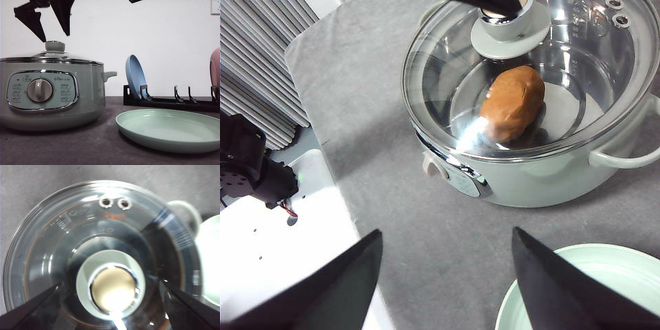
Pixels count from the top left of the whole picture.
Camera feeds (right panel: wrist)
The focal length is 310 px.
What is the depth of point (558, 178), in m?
0.281
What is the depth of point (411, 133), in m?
0.477
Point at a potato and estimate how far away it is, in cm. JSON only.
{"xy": [512, 103], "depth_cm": 32.0}
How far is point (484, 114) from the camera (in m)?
0.336
